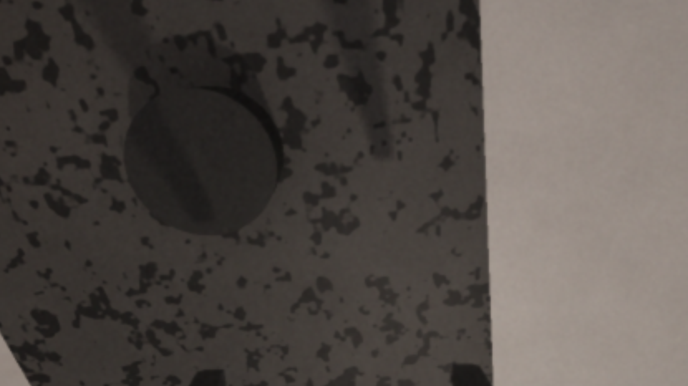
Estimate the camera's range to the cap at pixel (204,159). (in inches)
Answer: around 4.7 inches
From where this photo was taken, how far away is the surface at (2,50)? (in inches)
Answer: around 5.0 inches
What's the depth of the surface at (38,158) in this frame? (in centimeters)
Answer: around 13.8 centimeters
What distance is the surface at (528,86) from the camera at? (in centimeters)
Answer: around 13.9 centimeters
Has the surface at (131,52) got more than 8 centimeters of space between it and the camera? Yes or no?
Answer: yes
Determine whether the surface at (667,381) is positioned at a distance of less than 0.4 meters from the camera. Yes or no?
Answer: yes
